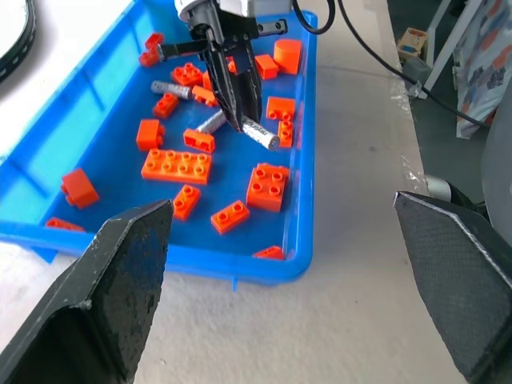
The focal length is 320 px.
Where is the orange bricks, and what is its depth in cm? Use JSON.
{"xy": [177, 165], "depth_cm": 28.6}
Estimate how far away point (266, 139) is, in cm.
26.4
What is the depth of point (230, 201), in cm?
27.5
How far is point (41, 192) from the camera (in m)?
0.254
